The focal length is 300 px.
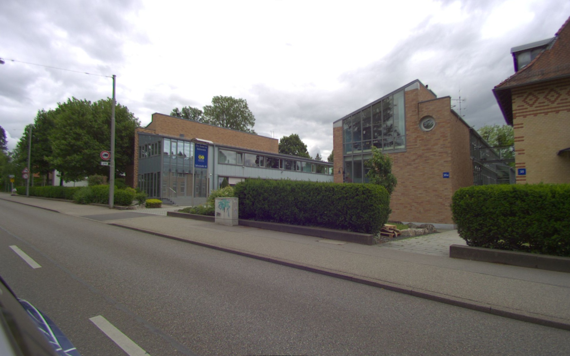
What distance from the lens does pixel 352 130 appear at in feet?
67.1

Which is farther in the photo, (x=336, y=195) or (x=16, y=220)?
(x=16, y=220)

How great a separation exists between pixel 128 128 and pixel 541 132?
35.5 metres

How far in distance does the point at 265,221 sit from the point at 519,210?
287 inches

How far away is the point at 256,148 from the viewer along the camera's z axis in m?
44.1

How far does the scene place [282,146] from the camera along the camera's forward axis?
62889 mm

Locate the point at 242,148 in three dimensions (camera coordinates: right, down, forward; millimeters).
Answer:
(-4560, -3241, 35086)

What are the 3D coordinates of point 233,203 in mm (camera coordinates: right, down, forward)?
(-1838, 993, 11519)

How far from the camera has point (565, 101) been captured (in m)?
13.3

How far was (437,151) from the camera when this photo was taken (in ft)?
54.7

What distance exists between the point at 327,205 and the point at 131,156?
3525 cm

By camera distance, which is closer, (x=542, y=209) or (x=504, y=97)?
(x=542, y=209)

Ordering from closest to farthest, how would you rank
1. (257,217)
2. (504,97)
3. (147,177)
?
(257,217) < (504,97) < (147,177)

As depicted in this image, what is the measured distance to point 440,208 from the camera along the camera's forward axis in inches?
649

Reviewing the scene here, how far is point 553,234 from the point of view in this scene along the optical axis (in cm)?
594

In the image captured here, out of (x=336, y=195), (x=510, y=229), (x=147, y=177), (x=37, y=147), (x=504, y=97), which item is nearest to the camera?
(x=510, y=229)

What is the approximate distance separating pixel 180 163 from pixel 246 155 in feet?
41.2

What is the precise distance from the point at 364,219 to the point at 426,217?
1015 centimetres

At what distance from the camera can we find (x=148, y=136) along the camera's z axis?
2954 centimetres

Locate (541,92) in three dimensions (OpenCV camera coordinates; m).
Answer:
(12.23, -3.85, 13.89)

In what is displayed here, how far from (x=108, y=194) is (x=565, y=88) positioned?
27171mm

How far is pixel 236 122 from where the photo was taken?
61.5 m

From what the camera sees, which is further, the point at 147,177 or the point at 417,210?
the point at 147,177
